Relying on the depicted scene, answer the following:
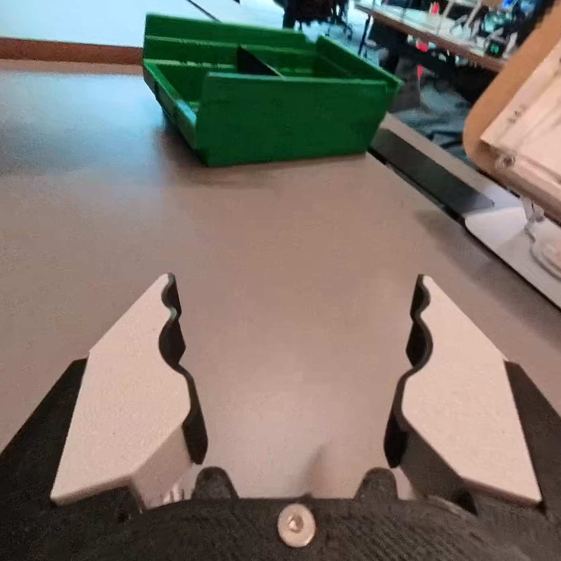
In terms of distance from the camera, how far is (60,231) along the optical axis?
11.64 inches

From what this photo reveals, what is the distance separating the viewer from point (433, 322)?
3.78 inches

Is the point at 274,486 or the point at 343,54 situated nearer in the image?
the point at 274,486

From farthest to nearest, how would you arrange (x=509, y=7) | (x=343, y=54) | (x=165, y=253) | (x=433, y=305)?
(x=509, y=7), (x=343, y=54), (x=165, y=253), (x=433, y=305)

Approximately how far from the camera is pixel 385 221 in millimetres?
402

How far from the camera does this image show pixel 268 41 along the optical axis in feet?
1.751

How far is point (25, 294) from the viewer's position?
0.246 meters

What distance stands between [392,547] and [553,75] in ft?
1.391

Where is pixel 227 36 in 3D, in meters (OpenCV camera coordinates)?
(-0.076, -0.355, 0.505)

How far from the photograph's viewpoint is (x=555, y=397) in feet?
0.846

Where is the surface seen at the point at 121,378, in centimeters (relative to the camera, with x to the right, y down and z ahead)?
(-3.9, 2.4, 8.0)

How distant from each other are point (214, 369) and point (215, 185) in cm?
23.8

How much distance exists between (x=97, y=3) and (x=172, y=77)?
449 mm

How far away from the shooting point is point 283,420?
0.210m

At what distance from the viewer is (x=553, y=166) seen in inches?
11.48

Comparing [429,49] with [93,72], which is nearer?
[93,72]

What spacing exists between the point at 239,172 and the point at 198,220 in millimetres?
113
